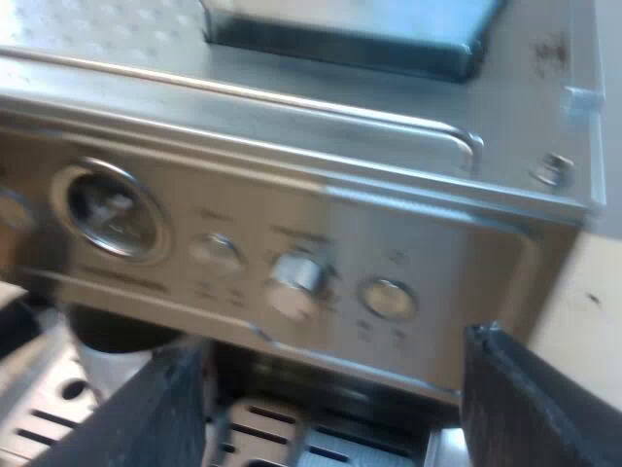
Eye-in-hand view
depth from camera for the mug at column 107, row 370
Answer: 343 millimeters
depth from camera for the surface at column 168, row 363
Answer: 109 millimeters
depth from camera for the surface at column 162, row 34
Answer: 246 millimeters
depth from camera for the surface at column 346, row 440
Answer: 404 millimeters
depth from camera for the surface at column 46, row 400
Answer: 421 millimeters
